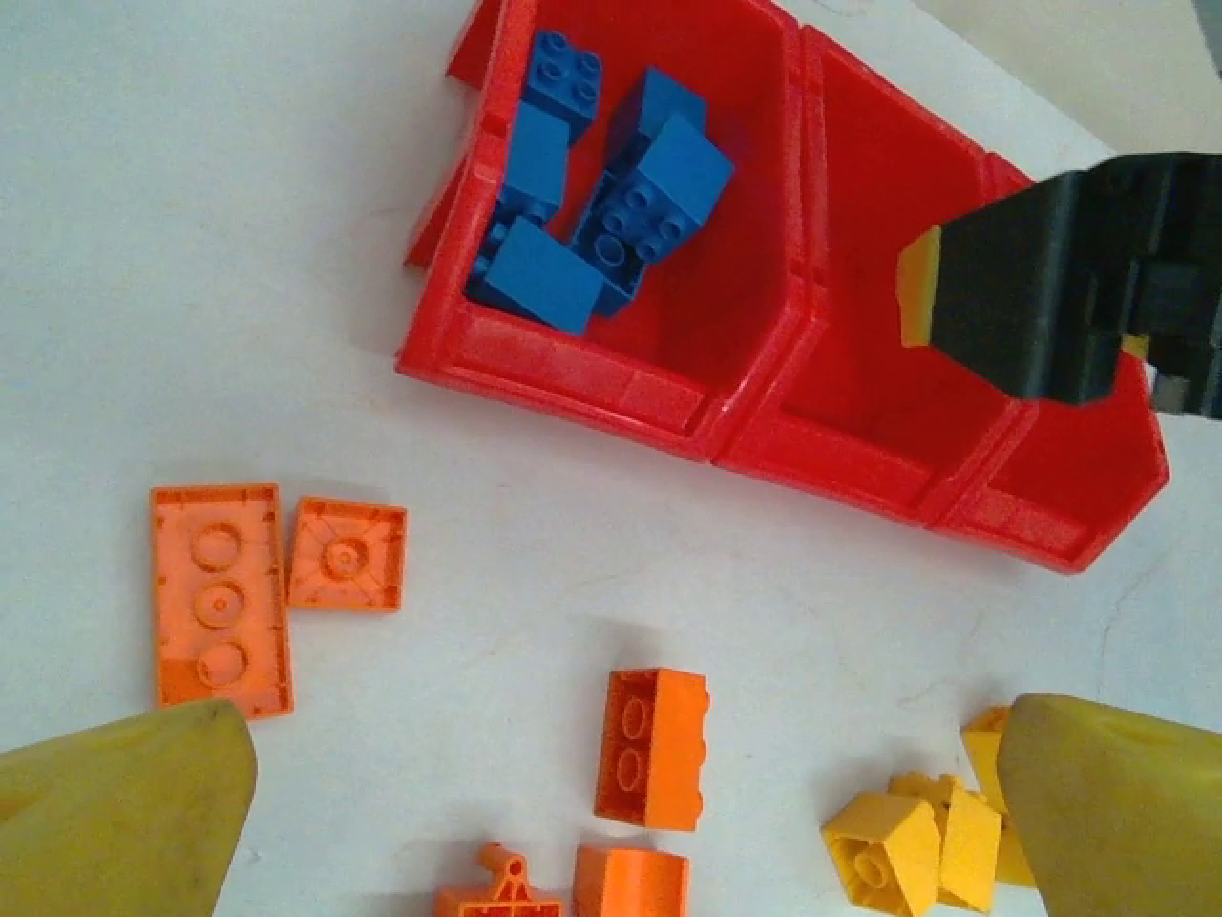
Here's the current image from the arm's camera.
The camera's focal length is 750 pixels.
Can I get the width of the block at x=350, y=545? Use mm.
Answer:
Just about 32 mm.
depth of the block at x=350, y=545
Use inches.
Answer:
The depth is 8.9 in.
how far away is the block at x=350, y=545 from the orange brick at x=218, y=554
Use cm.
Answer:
approx 3.6 cm
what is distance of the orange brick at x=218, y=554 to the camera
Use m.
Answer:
Roughly 0.207 m from the viewpoint.
